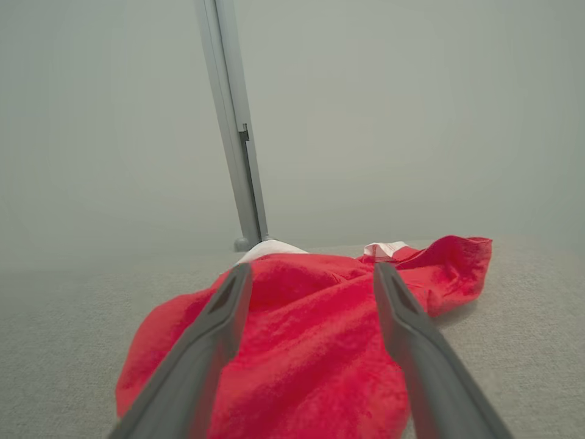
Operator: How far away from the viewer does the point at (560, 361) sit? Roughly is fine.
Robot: 200 mm
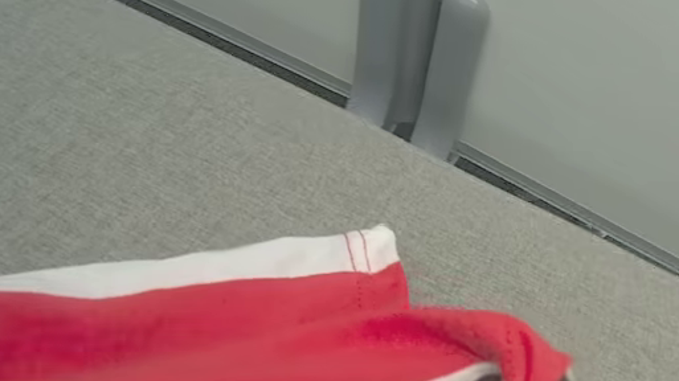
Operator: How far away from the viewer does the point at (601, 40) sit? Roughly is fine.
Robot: 496 mm
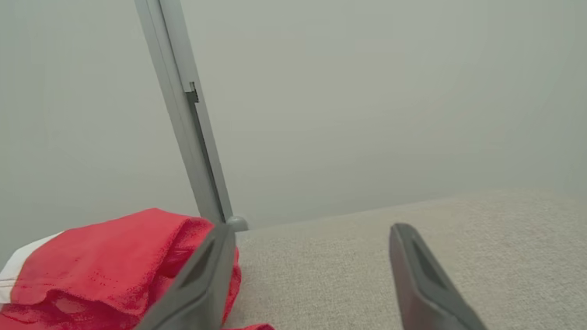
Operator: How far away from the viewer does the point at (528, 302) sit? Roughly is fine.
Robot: 252 mm
